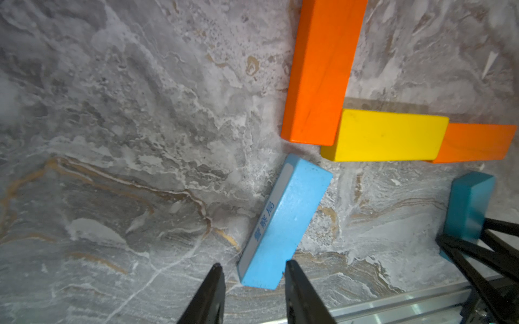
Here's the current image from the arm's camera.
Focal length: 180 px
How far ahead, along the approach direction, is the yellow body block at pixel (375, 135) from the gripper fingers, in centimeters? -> 4.6 cm
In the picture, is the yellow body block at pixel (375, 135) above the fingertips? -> yes
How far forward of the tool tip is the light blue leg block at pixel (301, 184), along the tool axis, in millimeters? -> 30 mm
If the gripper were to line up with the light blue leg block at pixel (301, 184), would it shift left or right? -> right
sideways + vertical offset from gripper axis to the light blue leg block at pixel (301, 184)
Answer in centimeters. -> right 2.8 cm; up 3.0 cm
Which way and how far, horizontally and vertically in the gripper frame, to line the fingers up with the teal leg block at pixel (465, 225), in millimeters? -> right 199 mm; down 36 mm
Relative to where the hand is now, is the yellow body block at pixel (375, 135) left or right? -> right
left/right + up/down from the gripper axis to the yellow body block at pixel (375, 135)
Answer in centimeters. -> right 7.5 cm; up 5.3 cm
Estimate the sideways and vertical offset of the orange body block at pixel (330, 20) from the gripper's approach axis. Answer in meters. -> right 0.036 m; up 0.107 m
